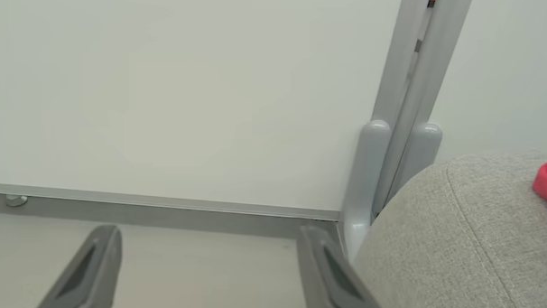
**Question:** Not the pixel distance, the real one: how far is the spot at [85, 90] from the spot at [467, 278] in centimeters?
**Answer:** around 50.3 centimetres

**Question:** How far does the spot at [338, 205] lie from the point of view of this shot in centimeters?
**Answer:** around 68.0 centimetres

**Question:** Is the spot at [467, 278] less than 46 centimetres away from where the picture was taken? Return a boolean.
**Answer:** true

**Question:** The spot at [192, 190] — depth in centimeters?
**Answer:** around 66.2 centimetres

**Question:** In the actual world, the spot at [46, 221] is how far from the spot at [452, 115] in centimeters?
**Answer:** around 62.8 centimetres

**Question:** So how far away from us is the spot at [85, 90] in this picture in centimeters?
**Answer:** around 57.6 centimetres

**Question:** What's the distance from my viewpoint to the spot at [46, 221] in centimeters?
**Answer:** around 68.7 centimetres

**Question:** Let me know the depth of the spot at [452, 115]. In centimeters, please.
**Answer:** around 61.5 centimetres

